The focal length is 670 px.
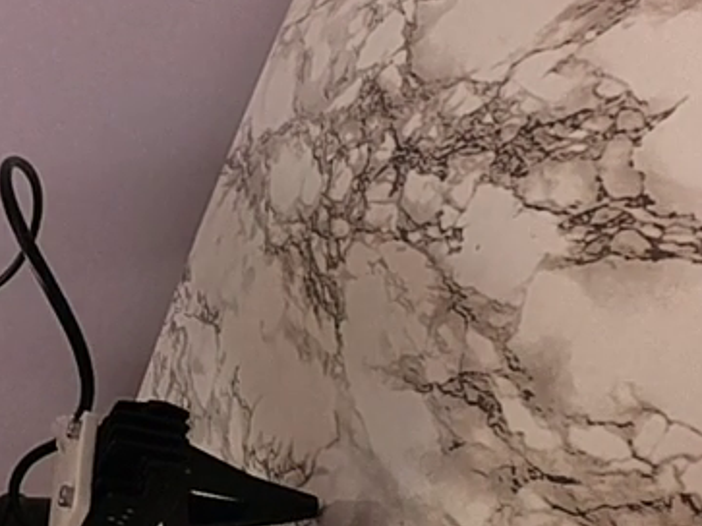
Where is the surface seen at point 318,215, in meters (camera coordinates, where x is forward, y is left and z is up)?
(0.403, 0.020, 0.029)

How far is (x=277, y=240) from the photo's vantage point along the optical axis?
17.63 inches

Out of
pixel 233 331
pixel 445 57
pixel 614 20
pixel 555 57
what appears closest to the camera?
pixel 614 20

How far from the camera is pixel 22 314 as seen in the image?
0.656 metres

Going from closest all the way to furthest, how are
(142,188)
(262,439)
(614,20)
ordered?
(614,20) < (262,439) < (142,188)

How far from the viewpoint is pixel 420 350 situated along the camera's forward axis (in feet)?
0.877

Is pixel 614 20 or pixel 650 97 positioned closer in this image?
pixel 650 97

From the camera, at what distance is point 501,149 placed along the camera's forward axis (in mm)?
263

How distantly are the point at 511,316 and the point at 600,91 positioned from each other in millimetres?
86

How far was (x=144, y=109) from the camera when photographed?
661 millimetres

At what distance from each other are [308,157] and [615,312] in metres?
0.295

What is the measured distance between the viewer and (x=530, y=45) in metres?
0.267

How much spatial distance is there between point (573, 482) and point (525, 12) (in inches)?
7.87

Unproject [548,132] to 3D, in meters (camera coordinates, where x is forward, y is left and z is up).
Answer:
(0.242, -0.075, 0.049)

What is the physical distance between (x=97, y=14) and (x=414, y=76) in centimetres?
42.7

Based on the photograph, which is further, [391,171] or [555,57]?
[391,171]

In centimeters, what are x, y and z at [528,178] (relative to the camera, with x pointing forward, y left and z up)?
(24.4, -6.7, 3.2)

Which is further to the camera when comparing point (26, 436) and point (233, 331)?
point (26, 436)

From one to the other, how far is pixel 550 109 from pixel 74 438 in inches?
8.15

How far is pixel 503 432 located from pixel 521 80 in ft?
0.469

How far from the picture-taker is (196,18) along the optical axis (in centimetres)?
66.3

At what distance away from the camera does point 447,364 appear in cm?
24.9

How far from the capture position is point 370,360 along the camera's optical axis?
30.0 centimetres
